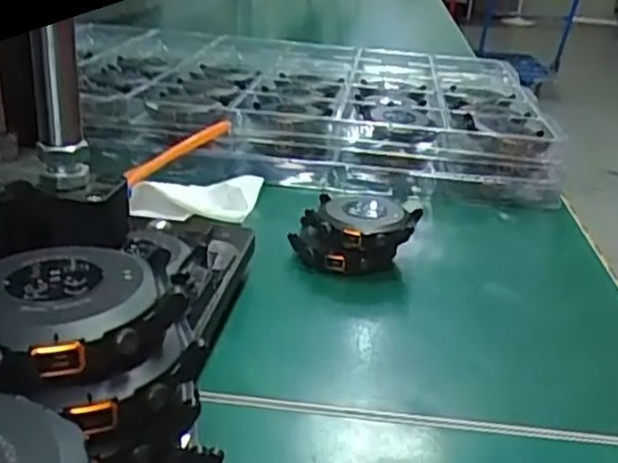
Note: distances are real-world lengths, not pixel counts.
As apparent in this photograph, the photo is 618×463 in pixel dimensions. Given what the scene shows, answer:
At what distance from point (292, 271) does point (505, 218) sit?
0.557ft

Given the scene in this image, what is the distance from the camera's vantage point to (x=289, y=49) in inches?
27.22

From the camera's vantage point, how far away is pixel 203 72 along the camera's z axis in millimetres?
586

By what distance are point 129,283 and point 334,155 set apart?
0.301m

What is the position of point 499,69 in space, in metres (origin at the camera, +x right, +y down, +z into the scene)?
(0.185, -0.157, 0.684)

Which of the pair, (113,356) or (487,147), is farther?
(487,147)

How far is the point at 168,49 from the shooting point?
2.323 ft

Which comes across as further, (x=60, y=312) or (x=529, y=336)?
(x=529, y=336)

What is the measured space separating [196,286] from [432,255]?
0.213 m

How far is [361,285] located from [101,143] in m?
0.231

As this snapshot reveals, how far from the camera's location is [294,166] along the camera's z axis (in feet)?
1.531

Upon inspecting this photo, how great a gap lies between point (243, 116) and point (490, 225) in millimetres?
175

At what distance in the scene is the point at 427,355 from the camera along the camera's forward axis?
299 millimetres

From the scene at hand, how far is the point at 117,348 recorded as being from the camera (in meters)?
0.154

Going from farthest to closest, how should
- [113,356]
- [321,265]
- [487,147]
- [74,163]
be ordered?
[487,147] → [321,265] → [74,163] → [113,356]

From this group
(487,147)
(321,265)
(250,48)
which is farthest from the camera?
(250,48)

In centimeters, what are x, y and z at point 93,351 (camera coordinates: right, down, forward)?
(-4.6, 2.5, 15.3)

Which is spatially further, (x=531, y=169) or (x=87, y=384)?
(x=531, y=169)

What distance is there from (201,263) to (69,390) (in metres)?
0.143

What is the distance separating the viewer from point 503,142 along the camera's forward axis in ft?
1.474

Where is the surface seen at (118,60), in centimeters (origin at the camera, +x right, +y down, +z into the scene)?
(-16.1, -14.5, 60.7)

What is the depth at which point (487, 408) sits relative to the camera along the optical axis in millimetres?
280

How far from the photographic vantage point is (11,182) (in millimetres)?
275
